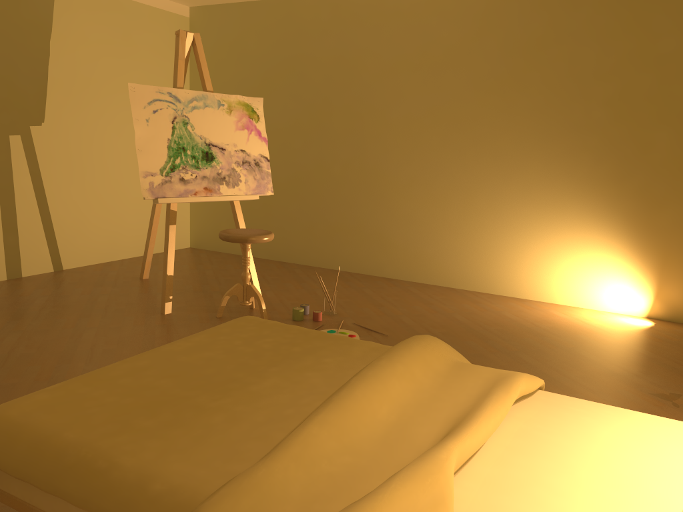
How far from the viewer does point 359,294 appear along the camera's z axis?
4.55m

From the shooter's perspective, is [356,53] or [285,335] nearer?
[285,335]

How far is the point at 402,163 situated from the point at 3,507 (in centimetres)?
386

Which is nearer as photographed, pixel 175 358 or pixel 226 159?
pixel 175 358

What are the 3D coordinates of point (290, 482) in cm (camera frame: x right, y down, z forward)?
(-10, 45, 117)

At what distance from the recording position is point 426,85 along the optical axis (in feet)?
15.7

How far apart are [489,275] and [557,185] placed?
2.85ft

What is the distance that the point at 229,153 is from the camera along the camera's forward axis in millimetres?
4143

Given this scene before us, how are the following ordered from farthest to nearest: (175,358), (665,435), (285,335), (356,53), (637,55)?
(356,53) > (637,55) > (285,335) > (175,358) > (665,435)

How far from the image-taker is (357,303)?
169 inches

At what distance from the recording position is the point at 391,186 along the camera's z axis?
5049 millimetres

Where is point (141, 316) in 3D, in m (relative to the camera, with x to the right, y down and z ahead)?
(-1.26, 0.38, 3.74)

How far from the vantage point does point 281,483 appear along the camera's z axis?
1156 mm

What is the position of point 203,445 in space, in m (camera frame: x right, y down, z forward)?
(-0.31, 0.43, 1.34)

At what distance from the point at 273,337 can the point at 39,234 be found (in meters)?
3.40

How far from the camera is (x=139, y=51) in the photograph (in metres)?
5.35

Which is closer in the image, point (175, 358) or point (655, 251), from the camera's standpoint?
point (175, 358)

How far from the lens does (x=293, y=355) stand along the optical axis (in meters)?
1.95

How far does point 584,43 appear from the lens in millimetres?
4188

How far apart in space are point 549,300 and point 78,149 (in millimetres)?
4002

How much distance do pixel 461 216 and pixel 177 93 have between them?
2.37 meters

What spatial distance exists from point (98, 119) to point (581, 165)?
155 inches

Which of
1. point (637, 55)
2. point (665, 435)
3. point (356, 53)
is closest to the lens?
point (665, 435)
